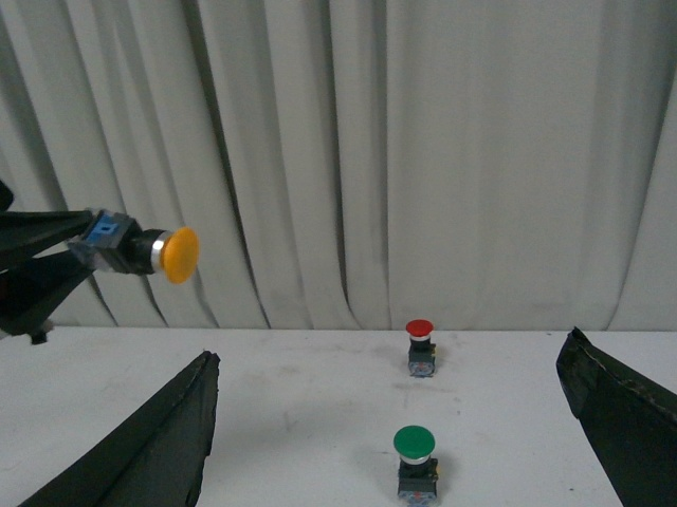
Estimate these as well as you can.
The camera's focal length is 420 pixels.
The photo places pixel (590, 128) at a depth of 0.518 metres.
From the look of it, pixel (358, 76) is 0.547 metres from the camera.
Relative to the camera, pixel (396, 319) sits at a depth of 0.709 metres.
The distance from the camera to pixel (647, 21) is 0.467 metres.
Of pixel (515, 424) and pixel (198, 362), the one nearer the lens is pixel (198, 362).
